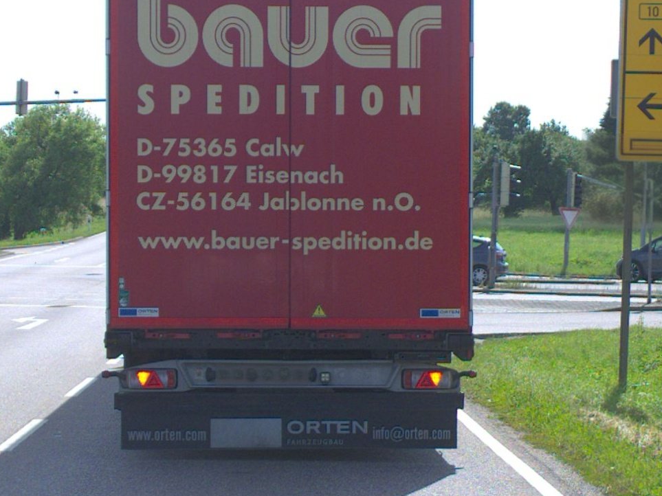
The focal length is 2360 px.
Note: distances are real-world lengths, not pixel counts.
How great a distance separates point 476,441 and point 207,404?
303cm

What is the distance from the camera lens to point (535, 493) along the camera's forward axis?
14.7m

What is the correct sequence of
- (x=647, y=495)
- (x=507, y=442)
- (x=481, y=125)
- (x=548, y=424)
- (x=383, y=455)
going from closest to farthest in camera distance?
(x=647, y=495) → (x=481, y=125) → (x=383, y=455) → (x=507, y=442) → (x=548, y=424)

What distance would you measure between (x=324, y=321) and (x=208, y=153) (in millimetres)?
1392

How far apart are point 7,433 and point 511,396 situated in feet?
20.8

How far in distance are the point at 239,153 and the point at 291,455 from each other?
222 cm

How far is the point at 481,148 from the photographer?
15.8 m

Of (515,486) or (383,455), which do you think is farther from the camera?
(383,455)

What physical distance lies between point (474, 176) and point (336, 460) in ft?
9.61

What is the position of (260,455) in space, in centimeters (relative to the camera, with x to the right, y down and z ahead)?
(-50, 145, 1650)

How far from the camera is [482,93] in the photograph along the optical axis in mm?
15805

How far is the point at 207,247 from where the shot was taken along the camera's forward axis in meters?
16.1

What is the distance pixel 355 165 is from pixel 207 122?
3.47ft

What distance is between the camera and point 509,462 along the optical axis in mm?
16677

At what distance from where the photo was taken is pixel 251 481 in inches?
599

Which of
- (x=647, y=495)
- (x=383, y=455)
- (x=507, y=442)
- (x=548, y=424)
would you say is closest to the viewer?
(x=647, y=495)

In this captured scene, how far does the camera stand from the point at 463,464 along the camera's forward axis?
16.7 m

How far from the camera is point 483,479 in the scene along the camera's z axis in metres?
15.6

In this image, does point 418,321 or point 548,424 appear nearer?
point 418,321

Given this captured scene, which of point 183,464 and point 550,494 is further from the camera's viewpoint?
point 183,464

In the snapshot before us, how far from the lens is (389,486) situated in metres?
15.1

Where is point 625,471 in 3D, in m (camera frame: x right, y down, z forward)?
(1.96, 1.48, 15.71)

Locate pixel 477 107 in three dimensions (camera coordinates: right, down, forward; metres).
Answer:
(0.98, -0.94, 15.84)
